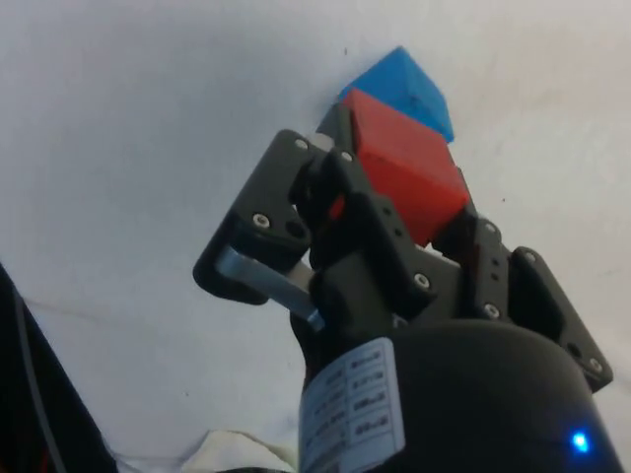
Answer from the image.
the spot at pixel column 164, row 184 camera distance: 456 millimetres.
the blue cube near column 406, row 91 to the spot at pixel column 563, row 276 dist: 284 millimetres.
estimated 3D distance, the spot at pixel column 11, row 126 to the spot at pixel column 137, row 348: 274 millimetres.
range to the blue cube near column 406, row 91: 344 millimetres.
